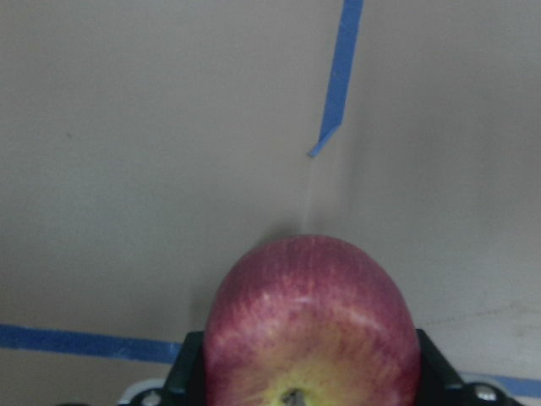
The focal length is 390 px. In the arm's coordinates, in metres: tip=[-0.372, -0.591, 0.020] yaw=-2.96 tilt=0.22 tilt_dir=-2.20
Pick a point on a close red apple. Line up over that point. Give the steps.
Close red apple: pixel (310, 329)
Going straight down, the gripper lands at: (303, 345)
Error right in the picture ≈ -0.005 m
Error up in the picture ≈ 0.015 m
Picture right, in the arm's axes = (cos(yaw), sin(yaw)) = (cos(-2.96), sin(-2.96)) = (-0.984, -0.181)
Picture up, in the arm's axes = (-sin(yaw), cos(yaw)) = (0.181, -0.984)
Move = error right × picture right + error up × picture up = -0.005 × (-0.984, -0.181) + 0.015 × (0.181, -0.984) = (0.008, -0.014) m
Goal = tip + move = (-0.372, -0.591) + (0.008, -0.014) = (-0.364, -0.605) m
Length of the move = √(0.008² + (-0.014)²) = 0.016 m
Lined up before the move (within 0.02 m)? 0.016 < 0.02, so yes
